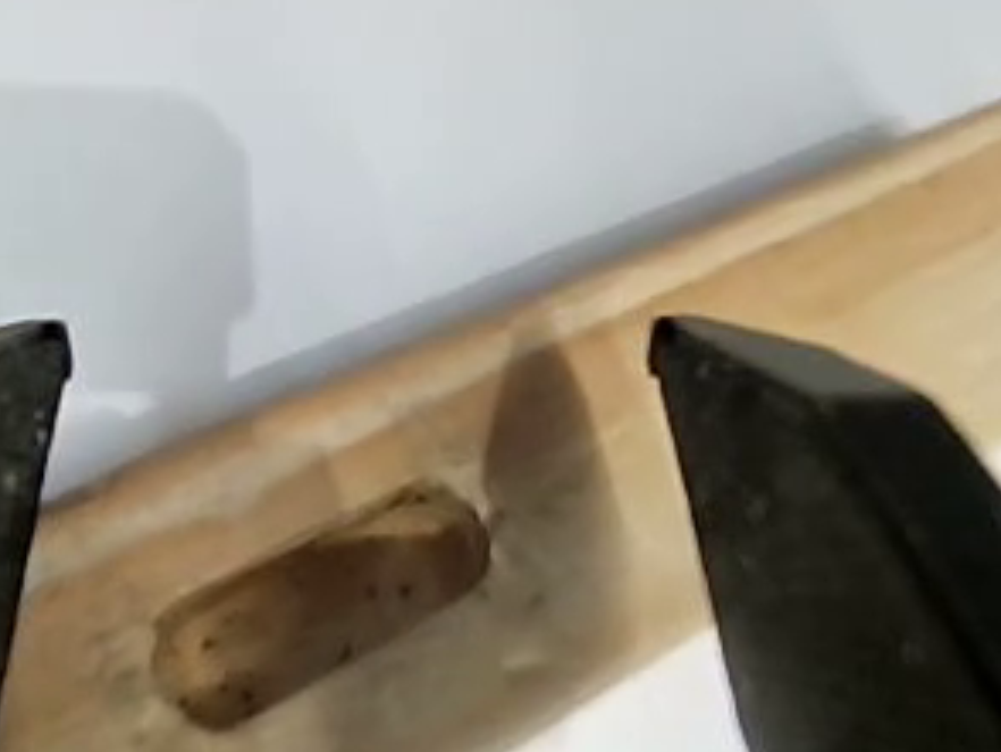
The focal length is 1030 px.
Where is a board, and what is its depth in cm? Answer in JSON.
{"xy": [464, 508], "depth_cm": 10.9}
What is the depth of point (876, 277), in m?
0.131
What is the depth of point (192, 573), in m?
0.100
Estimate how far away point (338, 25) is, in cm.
14.6
